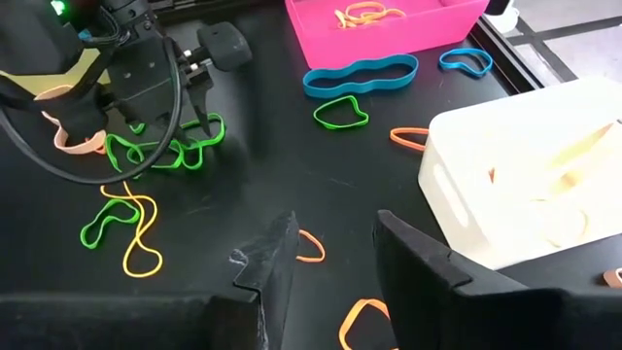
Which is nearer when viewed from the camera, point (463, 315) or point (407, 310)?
point (463, 315)

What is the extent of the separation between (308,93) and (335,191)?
14.3cm

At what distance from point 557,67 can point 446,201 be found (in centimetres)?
179.4

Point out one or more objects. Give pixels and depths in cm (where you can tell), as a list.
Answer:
- small green band (339,111)
- long blue band (360,75)
- orange band (311,247)
- white basket (526,185): 32.1 cm

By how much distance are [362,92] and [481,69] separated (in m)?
0.167

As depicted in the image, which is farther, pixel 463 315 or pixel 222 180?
pixel 222 180

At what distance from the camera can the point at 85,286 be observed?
0.998ft

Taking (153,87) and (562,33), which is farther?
(562,33)

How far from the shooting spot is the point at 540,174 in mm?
325

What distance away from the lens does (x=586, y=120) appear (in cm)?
31.1

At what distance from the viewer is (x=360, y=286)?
29.3 cm

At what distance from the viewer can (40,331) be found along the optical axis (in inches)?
1.36

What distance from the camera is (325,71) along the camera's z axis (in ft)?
1.381

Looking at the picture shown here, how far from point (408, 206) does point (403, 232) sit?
259 mm

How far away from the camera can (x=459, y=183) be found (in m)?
0.252

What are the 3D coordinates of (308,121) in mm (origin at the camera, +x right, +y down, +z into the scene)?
(-1, -64, 395)

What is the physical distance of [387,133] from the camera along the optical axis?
1.245ft

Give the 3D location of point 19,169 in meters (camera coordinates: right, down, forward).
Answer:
(-0.351, -0.003, 0.379)
